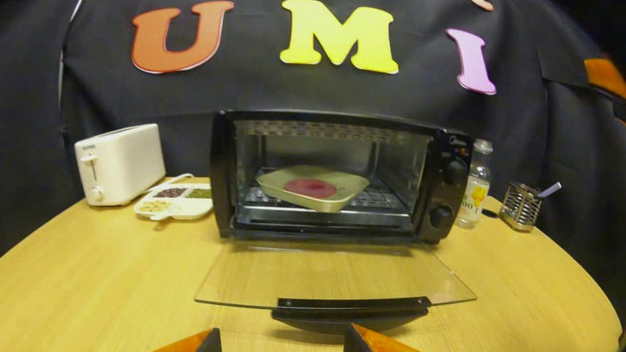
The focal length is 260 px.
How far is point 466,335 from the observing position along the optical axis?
17.8 cm

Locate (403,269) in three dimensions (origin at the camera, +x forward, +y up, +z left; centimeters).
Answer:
(29.1, -12.7, -11.7)

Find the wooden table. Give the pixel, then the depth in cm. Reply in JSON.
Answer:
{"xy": [94, 292], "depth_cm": 18.4}

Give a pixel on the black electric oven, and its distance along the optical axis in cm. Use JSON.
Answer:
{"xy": [337, 174], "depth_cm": 43.6}

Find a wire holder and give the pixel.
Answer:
(520, 206)

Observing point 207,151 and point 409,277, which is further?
point 207,151

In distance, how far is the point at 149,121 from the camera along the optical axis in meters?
0.599

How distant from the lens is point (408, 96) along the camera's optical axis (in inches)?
25.91

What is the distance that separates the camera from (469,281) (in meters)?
0.268

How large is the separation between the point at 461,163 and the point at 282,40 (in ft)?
1.830

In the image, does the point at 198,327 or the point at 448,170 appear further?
the point at 448,170

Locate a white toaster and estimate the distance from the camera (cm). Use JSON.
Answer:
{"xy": [120, 164], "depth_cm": 39.1}

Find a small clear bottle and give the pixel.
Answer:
[477,183]

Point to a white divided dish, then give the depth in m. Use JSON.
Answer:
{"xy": [175, 201], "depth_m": 0.421}

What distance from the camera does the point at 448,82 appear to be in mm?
651

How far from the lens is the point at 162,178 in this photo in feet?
1.914

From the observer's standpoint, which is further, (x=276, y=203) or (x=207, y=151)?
(x=207, y=151)

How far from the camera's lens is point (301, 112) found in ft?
0.925

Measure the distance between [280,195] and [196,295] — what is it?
0.191 m

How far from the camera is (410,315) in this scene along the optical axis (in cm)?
17.3

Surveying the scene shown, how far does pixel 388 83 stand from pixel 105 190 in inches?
28.35

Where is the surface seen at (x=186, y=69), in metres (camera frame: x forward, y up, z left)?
(0.583, 0.344, 0.319)

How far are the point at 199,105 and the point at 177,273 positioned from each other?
20.38 inches
